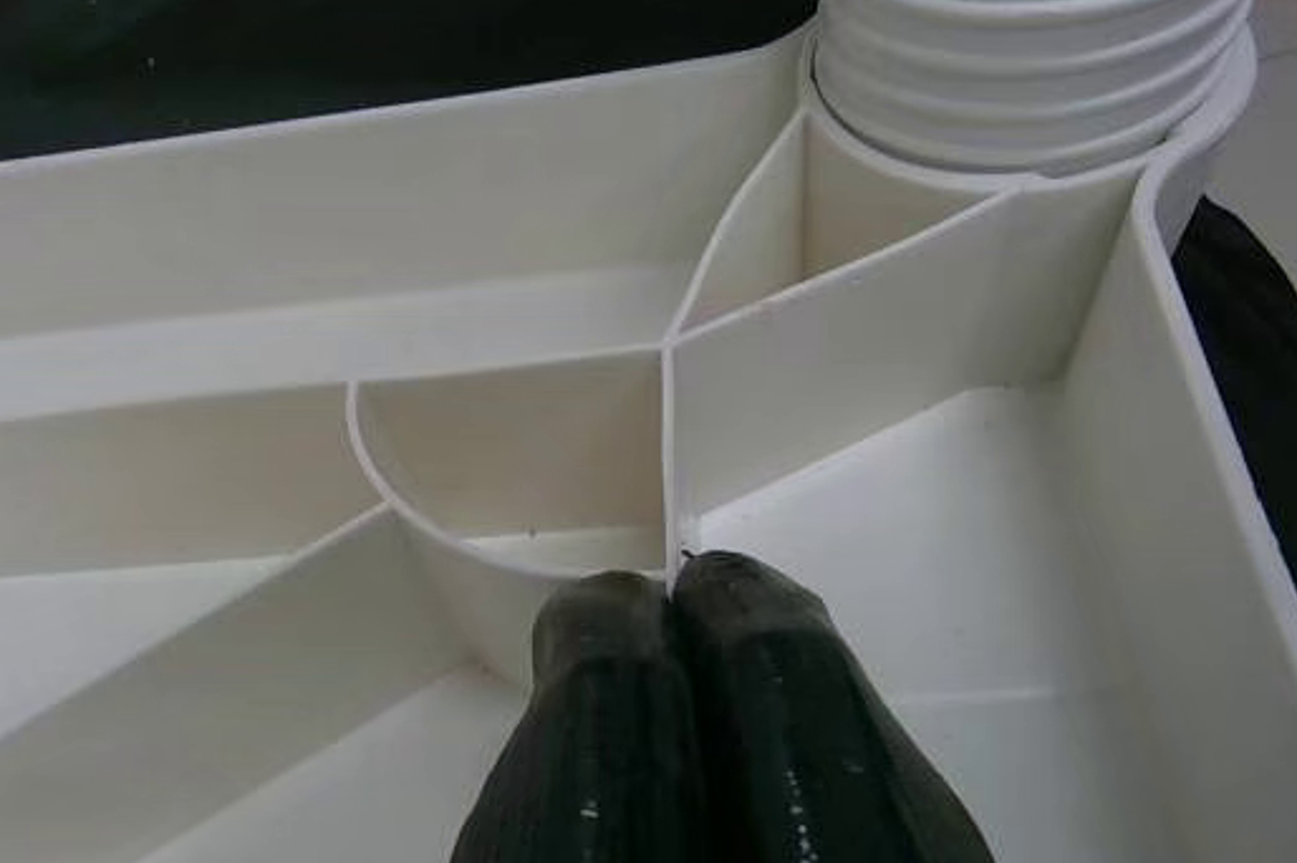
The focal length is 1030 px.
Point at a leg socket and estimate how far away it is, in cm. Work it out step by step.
Location: (1025, 51)
Edges: (813, 56), (1227, 56)
Size in pixels = 1227 − 813 = 414 px
True size ≈ 5.2 cm
Distance from the camera = focal length × true size ÷ size in pixels = 1030 × 5.2 ÷ 414 = 12.9 cm
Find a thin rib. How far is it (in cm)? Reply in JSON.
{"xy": [672, 442], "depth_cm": 14.3}
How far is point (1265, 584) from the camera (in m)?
0.097
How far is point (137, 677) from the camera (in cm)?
13.0
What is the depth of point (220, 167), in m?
0.180
